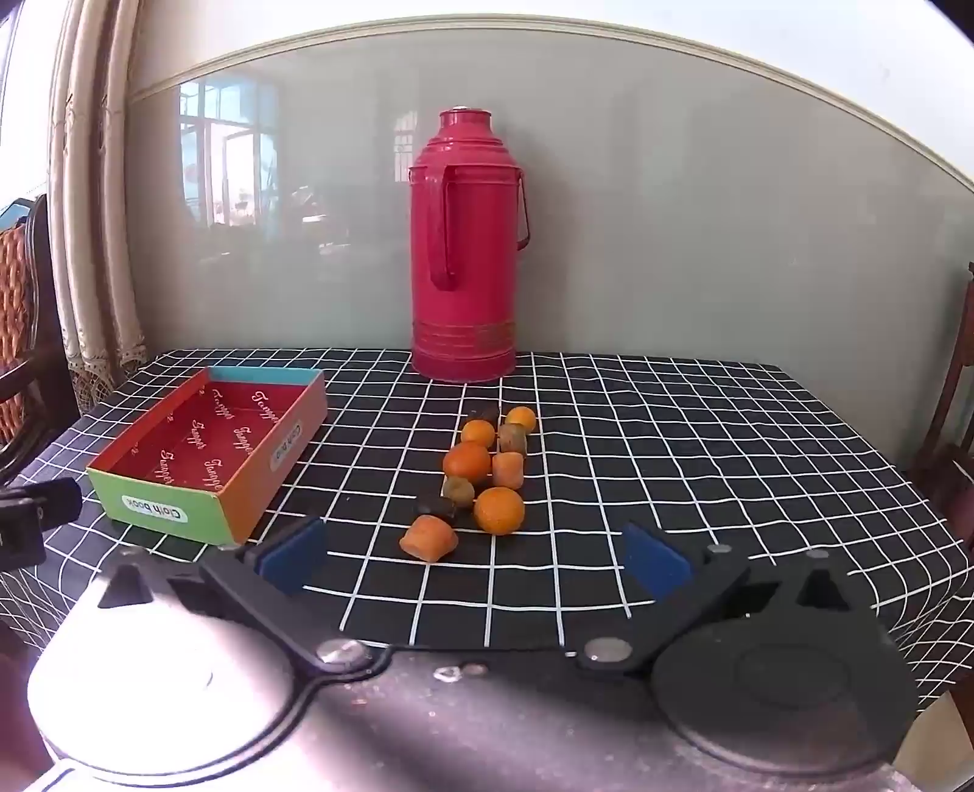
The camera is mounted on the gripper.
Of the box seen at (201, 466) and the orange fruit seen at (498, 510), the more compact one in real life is the orange fruit.
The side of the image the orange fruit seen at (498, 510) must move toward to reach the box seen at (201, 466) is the left.
